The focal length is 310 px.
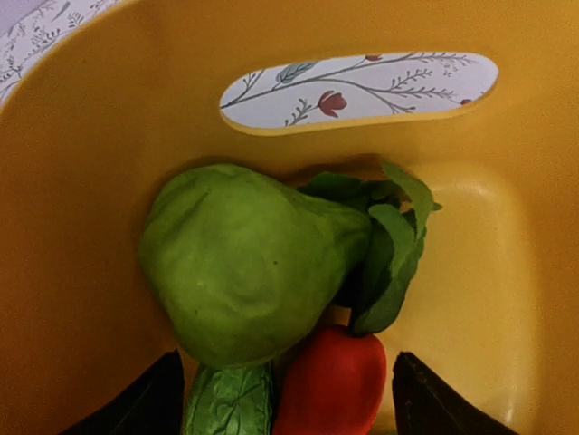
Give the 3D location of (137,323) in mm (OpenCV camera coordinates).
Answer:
(-59, 43, 107)

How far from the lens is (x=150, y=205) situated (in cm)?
10.0

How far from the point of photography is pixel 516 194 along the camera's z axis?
127 mm

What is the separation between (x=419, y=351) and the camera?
135mm

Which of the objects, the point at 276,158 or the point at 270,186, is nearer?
the point at 270,186

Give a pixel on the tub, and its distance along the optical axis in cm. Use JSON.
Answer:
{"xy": [506, 226], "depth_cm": 13.4}

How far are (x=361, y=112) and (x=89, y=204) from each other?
0.088 meters

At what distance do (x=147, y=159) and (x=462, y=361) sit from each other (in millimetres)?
169

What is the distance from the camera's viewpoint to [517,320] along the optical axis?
0.416 ft

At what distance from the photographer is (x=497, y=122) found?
0.092 meters

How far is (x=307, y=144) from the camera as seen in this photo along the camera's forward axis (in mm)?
109

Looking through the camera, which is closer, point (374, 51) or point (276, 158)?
point (374, 51)

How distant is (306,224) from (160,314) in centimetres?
7.7

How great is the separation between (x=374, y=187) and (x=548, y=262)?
0.099 meters

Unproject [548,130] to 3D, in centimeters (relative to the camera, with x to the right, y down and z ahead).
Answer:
(9.7, -3.1, 8.3)

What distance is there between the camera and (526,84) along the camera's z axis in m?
0.068

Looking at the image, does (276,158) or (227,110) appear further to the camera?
(276,158)

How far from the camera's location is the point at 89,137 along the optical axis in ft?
0.217
